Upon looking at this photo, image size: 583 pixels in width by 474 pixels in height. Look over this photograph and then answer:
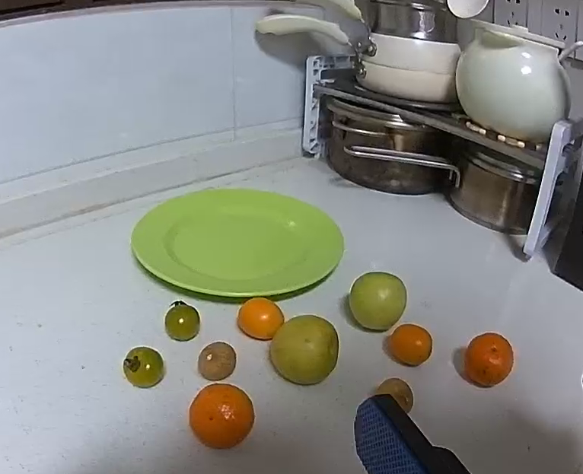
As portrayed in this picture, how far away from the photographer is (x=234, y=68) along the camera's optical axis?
2.066 ft

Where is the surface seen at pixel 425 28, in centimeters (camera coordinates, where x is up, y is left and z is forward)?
(28.1, -20.0, 58.3)

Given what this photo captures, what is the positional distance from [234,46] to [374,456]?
2.003 feet

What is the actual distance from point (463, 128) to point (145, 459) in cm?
49.5

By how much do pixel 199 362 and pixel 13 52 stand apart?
0.387 m

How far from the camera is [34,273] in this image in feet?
1.371

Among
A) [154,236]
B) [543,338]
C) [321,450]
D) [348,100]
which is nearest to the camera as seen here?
[321,450]

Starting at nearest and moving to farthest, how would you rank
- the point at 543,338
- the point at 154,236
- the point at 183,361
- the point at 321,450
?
the point at 321,450 → the point at 183,361 → the point at 543,338 → the point at 154,236

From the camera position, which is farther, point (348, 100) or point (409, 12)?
point (348, 100)

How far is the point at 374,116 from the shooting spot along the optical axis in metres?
0.612

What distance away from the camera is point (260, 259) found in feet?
1.540

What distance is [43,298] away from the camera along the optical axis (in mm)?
384

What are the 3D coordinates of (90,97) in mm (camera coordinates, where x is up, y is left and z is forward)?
(172, 232, 502)

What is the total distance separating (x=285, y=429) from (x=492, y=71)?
1.444ft

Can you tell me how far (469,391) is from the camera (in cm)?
33.7

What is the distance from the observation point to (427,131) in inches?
24.06

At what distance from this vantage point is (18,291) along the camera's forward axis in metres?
0.390

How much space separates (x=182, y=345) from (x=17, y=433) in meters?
0.146

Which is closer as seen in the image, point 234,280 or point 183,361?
point 183,361

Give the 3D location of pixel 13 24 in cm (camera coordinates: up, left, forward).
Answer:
(24.2, 28.5, 40.5)

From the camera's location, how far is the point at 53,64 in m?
0.454

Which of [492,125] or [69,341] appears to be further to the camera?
[492,125]

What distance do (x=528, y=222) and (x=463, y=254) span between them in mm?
140
